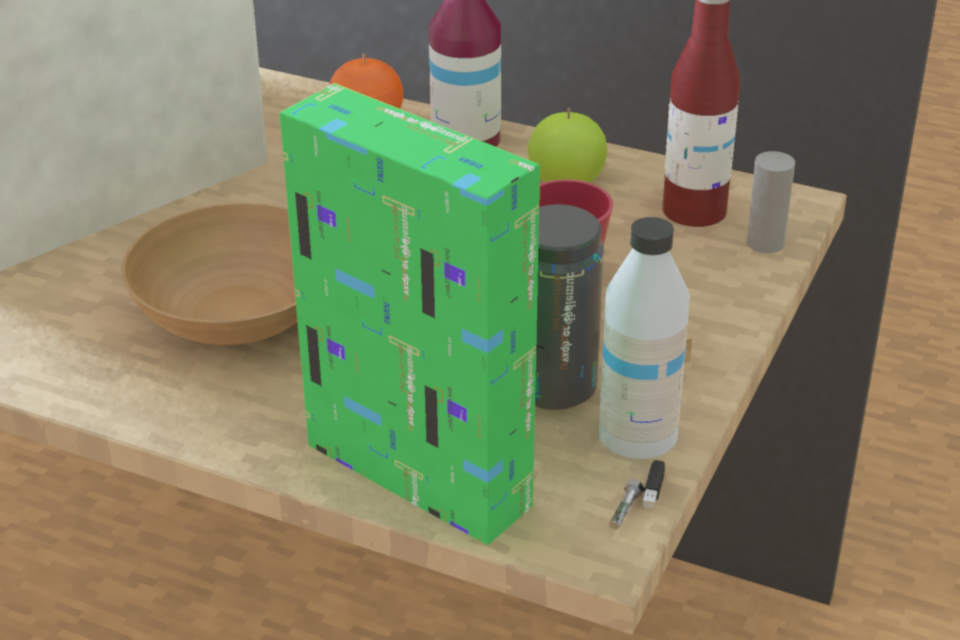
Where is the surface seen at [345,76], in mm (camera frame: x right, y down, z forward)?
(-132, -240, 1583)

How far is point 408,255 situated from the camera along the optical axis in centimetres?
104.1

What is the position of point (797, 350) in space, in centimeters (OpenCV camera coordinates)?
(39.7, 3.8, 201.0)

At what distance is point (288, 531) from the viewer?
7.695 ft

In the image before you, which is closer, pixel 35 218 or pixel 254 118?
pixel 35 218

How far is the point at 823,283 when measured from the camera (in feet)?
6.367

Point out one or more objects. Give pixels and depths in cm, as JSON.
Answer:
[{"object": "box", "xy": [415, 305], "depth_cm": 106.1}, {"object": "bowl", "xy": [216, 273], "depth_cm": 140.0}]

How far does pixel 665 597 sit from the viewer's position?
7.332 ft

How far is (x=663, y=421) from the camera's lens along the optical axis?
3.924ft

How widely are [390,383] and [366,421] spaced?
5.4 cm

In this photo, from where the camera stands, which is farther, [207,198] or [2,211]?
[207,198]

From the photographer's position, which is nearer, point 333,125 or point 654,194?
point 333,125

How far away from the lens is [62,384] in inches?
50.74

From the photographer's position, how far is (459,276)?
1.018m

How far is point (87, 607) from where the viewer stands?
2.224m

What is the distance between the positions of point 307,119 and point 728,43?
48.6 centimetres

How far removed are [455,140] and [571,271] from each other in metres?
0.191

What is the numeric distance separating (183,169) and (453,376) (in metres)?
0.538
